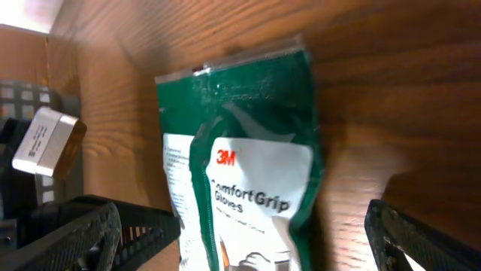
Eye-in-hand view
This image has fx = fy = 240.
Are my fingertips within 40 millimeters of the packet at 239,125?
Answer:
no
